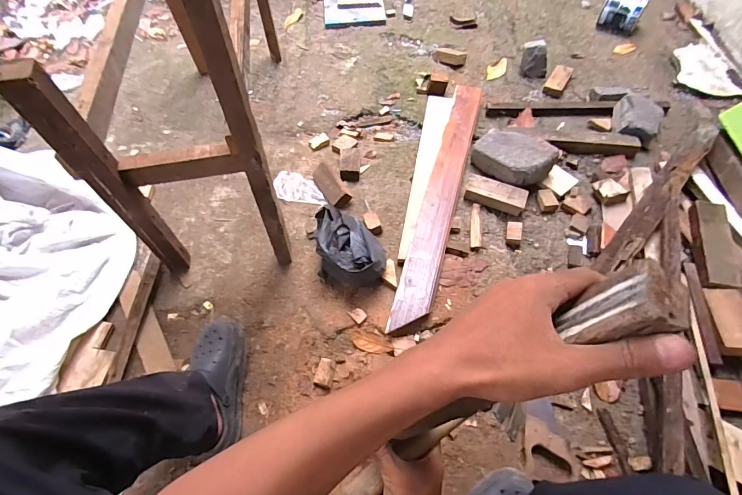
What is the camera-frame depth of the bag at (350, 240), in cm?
96.3
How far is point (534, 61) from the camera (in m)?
1.291
